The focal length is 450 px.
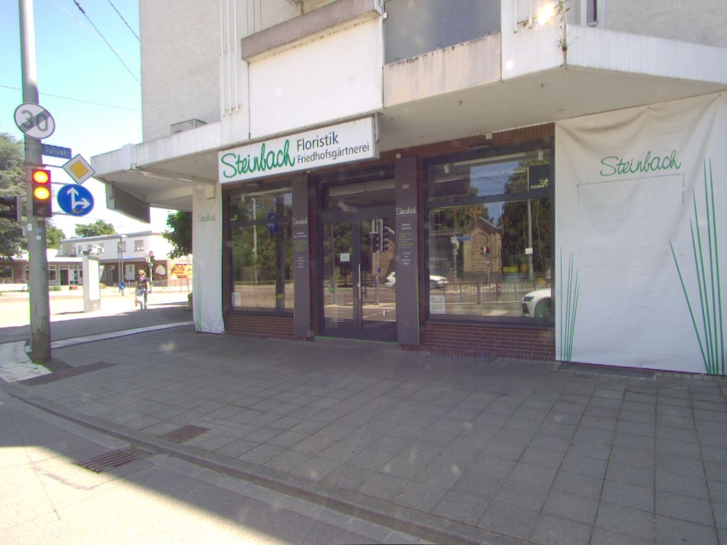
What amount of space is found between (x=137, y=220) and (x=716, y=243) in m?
12.5

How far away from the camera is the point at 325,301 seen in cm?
878

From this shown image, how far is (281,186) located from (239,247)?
202 centimetres

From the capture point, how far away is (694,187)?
5.20m

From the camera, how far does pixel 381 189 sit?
9380 millimetres

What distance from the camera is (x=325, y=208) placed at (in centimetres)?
885

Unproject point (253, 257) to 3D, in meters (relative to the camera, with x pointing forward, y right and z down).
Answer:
(10.07, -2.43, -0.31)

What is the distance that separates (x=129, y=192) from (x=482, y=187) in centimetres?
845

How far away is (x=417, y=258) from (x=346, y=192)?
318cm

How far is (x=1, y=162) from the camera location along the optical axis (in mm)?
52512

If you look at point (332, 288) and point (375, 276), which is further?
point (375, 276)

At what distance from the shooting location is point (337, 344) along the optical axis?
8214mm

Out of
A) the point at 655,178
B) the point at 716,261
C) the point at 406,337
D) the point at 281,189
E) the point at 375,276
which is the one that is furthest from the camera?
the point at 375,276

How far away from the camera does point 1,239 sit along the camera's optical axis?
176ft

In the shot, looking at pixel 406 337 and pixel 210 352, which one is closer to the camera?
pixel 406 337

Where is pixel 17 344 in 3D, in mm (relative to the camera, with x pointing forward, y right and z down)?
(10595, -7827, 1565)

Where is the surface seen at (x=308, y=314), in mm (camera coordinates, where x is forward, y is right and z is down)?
(8557, -1045, 773)

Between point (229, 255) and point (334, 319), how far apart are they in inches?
112

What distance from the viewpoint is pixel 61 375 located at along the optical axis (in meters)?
7.30

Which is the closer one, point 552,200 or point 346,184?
point 552,200

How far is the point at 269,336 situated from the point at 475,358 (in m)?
4.46

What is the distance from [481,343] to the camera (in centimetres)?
677

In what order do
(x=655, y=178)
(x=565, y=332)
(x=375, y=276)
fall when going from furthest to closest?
(x=375, y=276) > (x=565, y=332) > (x=655, y=178)
